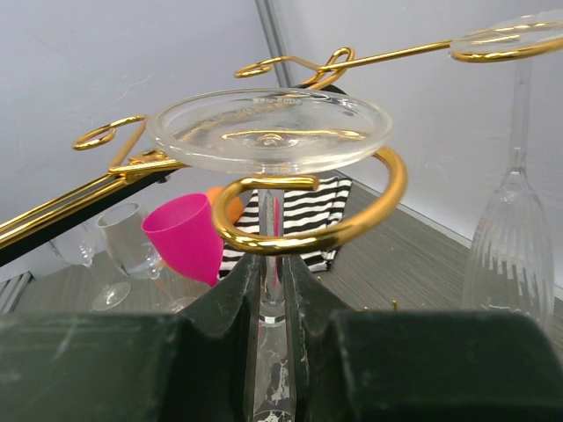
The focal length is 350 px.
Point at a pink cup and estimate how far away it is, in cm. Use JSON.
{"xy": [179, 228], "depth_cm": 37.7}
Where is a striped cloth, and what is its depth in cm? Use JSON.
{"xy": [310, 211], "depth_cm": 62.7}
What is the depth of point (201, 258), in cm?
40.8
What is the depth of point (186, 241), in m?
0.387
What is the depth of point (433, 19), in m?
0.381
